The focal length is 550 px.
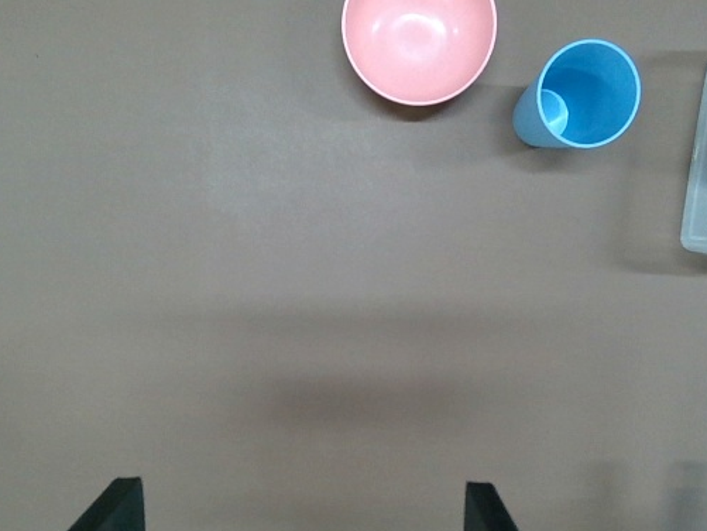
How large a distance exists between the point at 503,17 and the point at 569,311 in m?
0.296

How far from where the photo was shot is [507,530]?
0.388ft

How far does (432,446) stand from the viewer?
0.569 m

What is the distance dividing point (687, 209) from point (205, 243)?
0.484 m

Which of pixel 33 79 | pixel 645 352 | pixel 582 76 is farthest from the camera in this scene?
pixel 645 352

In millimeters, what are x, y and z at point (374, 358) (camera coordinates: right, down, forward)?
(22, 96, 559)

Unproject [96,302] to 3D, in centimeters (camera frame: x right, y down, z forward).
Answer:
(-26.1, 3.8, 54.7)

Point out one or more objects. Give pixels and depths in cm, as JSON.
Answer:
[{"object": "pink bowl", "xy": [419, 26], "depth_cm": 52.0}]

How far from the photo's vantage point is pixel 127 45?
1.733 ft

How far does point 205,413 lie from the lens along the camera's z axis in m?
0.560

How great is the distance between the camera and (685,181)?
55.3 cm

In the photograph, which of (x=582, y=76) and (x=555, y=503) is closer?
(x=582, y=76)

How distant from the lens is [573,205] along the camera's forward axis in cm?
55.2

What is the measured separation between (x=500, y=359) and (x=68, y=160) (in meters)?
0.477

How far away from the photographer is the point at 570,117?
1.746 ft

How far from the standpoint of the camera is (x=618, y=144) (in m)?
0.548

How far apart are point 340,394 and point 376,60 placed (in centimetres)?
32.9

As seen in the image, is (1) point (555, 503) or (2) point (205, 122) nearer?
(2) point (205, 122)
